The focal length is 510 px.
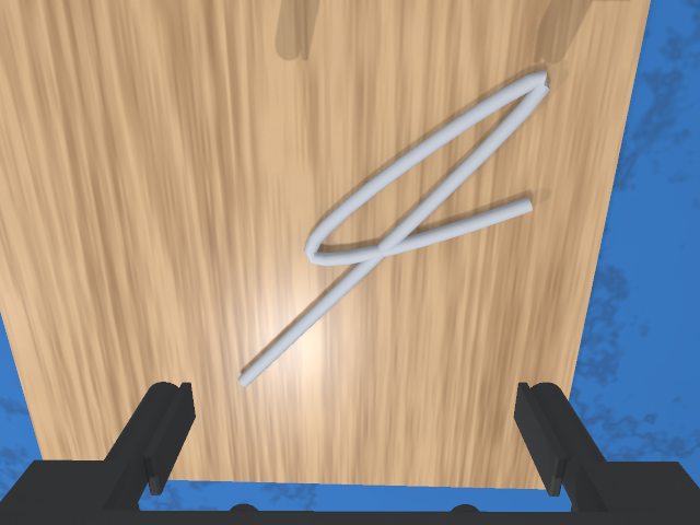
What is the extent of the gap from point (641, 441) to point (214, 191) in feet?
0.899

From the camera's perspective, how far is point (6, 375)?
0.940 feet

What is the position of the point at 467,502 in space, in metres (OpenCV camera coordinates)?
(0.073, 0.148, 0.314)

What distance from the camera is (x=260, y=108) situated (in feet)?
0.743

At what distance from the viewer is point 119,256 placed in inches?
10.05

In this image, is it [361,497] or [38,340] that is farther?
[361,497]

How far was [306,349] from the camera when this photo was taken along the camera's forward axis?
0.273 m

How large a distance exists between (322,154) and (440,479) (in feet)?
0.672

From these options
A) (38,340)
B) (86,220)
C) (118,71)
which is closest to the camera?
(118,71)

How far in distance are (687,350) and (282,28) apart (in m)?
0.259

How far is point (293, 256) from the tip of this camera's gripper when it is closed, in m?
0.127

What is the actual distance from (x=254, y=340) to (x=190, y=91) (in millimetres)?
128

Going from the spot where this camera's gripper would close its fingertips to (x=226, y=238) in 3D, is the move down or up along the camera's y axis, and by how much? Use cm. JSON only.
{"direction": "up", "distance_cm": 4.8}

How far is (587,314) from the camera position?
10.34 inches

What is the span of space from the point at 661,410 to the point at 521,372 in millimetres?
85

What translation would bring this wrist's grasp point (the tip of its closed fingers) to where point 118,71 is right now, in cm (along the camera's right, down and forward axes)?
(-10.2, -12.0, 8.6)

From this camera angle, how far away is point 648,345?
26.9cm

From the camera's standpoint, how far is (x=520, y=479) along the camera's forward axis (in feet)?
0.995

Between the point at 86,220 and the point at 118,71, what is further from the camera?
the point at 86,220

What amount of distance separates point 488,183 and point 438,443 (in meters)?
0.154

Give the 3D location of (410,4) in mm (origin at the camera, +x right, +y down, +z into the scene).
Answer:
(25, -106, 209)

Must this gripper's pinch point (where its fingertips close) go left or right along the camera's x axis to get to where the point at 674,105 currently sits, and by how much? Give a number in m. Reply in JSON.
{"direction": "right", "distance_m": 0.141}

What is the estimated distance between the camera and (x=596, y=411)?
28.6cm

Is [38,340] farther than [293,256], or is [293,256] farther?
[38,340]

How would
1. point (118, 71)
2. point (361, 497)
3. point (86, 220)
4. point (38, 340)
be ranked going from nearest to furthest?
1. point (118, 71)
2. point (86, 220)
3. point (38, 340)
4. point (361, 497)

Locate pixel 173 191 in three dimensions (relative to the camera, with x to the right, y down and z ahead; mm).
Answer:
(-84, -34, 242)

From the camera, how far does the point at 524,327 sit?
0.265 meters
